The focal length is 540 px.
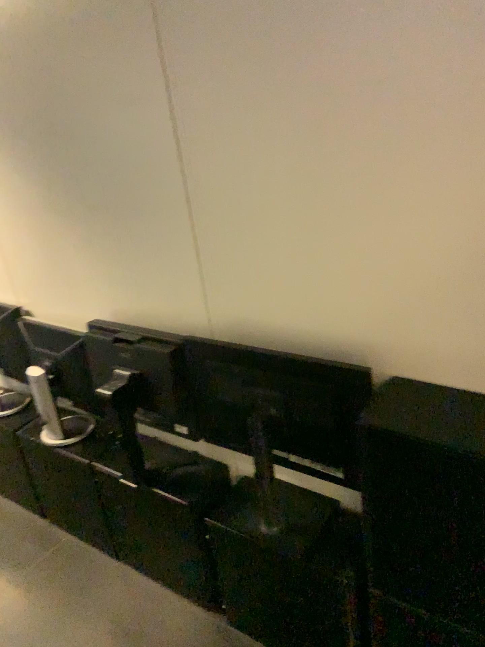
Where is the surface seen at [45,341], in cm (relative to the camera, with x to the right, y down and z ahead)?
(-73, 9, 201)

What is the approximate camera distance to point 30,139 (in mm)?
1729

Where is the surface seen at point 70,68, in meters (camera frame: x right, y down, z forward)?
(-0.47, -0.69, 1.50)

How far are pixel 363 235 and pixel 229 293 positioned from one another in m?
0.44

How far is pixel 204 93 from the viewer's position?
1.27m

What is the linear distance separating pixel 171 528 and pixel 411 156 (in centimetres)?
134

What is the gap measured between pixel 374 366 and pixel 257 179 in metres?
0.53

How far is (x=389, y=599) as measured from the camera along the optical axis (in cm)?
128

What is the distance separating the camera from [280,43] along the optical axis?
1.11 m

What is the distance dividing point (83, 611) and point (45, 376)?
0.83 m

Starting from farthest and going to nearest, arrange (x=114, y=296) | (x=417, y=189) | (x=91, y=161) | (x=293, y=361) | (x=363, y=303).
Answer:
(x=114, y=296)
(x=91, y=161)
(x=293, y=361)
(x=363, y=303)
(x=417, y=189)

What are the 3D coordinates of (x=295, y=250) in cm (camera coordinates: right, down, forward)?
(13, -16, 129)

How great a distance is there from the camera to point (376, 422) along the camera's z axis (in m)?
1.21

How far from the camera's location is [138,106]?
4.61ft

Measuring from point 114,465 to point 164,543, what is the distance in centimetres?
33

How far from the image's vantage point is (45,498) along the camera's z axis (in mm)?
2336

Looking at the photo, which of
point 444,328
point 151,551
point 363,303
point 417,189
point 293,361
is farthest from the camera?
point 151,551

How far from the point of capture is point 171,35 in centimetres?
126

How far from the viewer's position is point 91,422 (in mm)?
2143

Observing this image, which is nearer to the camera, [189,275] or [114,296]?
[189,275]

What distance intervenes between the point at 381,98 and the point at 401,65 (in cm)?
7

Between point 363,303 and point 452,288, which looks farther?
point 363,303

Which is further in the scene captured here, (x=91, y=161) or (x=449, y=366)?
(x=91, y=161)
